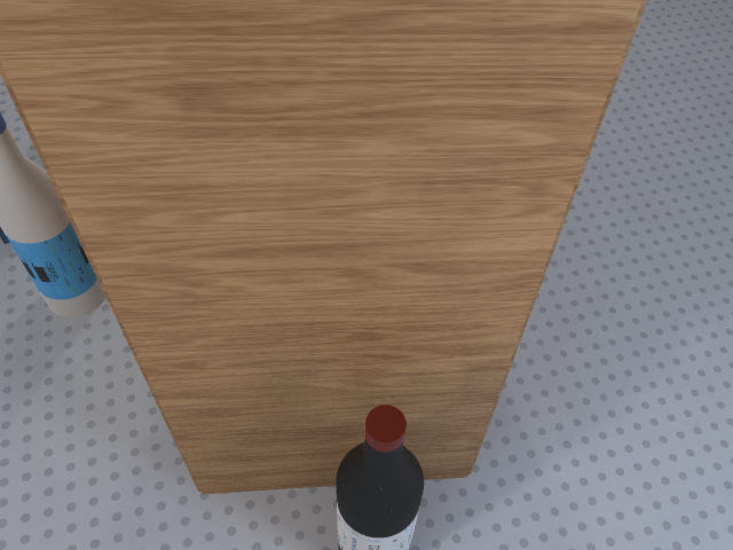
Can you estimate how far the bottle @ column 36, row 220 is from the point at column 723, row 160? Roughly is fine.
100 cm
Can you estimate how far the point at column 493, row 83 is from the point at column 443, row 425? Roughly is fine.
41 cm
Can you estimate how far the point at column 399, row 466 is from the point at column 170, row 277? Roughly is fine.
23 cm
